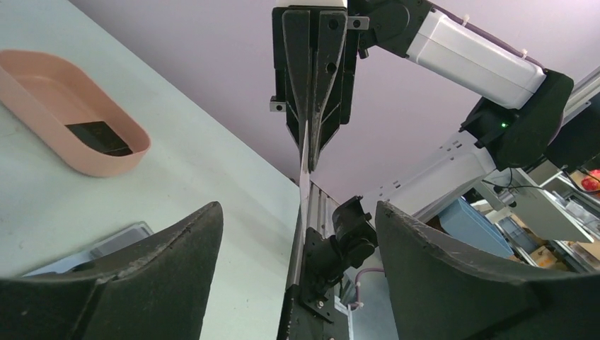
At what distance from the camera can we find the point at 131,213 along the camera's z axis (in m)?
0.372

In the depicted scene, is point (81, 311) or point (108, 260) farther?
point (108, 260)

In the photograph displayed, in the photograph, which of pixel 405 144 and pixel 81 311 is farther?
pixel 405 144

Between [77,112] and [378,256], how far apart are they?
626 millimetres

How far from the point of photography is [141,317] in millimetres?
74

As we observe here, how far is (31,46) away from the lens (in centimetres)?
45.6

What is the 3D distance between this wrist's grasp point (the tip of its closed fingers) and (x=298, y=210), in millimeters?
528

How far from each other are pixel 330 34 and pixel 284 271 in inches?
14.79

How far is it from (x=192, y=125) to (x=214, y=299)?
36.7cm

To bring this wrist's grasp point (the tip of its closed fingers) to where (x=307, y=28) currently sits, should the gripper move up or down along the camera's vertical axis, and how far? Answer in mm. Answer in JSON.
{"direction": "up", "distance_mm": 129}

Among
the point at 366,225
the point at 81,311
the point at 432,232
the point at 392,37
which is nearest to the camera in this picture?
the point at 81,311

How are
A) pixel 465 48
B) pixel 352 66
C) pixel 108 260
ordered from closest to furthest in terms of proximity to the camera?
pixel 108 260, pixel 352 66, pixel 465 48

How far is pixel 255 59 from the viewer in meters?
0.699

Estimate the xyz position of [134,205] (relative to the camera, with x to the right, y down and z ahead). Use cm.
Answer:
(-21.2, 4.3, 38.5)

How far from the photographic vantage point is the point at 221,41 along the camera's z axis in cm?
68.6

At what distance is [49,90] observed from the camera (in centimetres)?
41.3

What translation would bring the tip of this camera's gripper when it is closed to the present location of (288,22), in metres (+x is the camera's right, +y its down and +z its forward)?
(-0.009, -0.133, 0.086)

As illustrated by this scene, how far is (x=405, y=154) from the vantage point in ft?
2.533

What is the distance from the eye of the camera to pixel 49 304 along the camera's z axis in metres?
0.049

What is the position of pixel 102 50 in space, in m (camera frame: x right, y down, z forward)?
(-0.386, -0.233, 0.583)

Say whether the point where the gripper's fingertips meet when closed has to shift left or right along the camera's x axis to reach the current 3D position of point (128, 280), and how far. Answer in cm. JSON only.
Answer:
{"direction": "left", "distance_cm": 3.8}

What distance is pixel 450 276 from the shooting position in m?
0.075

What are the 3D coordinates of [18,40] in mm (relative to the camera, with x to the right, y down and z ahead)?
(-419, -194, 448)

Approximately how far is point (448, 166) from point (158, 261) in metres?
0.428

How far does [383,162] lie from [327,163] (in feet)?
0.475

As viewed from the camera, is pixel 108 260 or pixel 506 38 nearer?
pixel 108 260

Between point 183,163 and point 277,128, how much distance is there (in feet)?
1.008
